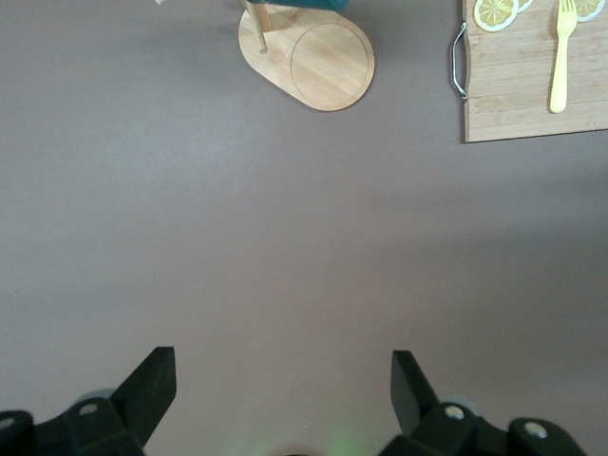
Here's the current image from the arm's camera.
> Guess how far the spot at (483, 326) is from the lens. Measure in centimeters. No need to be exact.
63
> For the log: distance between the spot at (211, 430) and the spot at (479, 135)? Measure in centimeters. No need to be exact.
70
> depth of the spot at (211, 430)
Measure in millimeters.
689
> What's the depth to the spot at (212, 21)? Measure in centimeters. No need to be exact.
56
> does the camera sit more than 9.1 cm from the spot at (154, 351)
yes
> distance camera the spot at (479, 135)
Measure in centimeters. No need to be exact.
56
